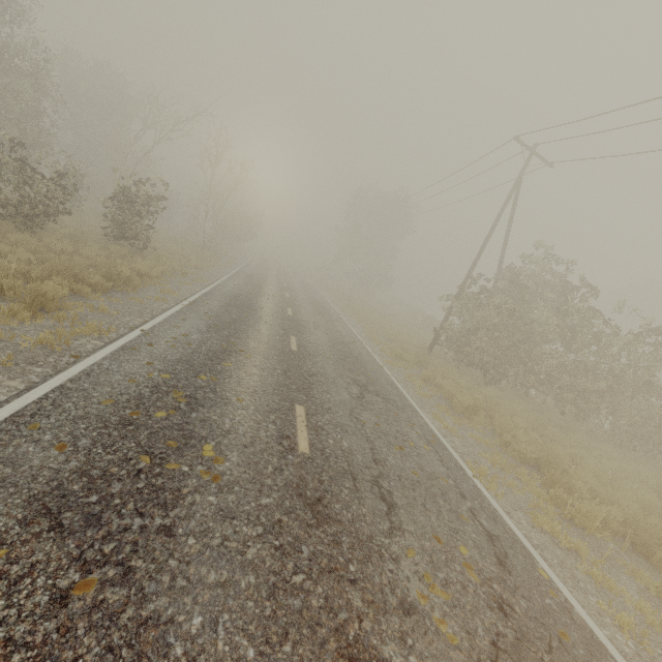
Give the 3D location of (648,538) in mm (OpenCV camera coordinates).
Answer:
(6218, 4068, 6492)

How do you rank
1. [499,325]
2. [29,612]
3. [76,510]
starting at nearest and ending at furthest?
1. [29,612]
2. [76,510]
3. [499,325]

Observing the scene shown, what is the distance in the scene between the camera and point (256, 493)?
385 cm

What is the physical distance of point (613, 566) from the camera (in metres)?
5.67

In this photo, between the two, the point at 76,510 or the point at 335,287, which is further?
the point at 335,287

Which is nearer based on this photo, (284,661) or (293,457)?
(284,661)

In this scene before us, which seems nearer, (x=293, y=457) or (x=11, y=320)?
(x=293, y=457)

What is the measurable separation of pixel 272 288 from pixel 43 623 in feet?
62.4

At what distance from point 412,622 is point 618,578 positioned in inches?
186

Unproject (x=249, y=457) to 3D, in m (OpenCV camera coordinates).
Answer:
(-1.09, 1.69, 4.43)

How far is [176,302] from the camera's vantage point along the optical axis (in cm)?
1088

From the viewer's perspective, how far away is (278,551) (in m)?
3.24

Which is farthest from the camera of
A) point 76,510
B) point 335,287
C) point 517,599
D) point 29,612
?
point 335,287

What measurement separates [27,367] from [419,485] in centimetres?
630

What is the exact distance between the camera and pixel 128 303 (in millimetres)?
9250

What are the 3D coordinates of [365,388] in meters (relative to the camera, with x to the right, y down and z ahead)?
(0.94, 1.56, 8.98)

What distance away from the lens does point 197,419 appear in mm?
4840

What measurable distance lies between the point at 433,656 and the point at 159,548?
8.30 ft

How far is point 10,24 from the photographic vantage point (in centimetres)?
1466

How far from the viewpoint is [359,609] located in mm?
2979

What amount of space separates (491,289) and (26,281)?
67.9 ft
